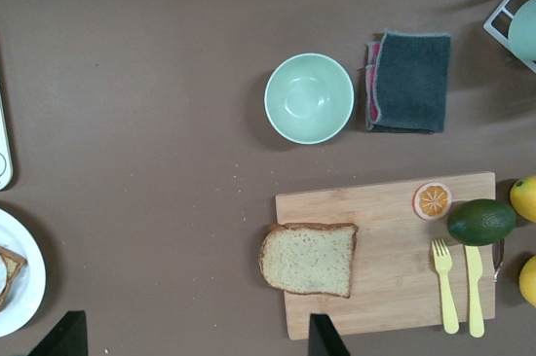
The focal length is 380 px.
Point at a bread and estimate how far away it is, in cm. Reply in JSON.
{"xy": [305, 259], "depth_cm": 56.5}
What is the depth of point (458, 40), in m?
0.543
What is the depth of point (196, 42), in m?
0.548
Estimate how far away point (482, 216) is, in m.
0.510
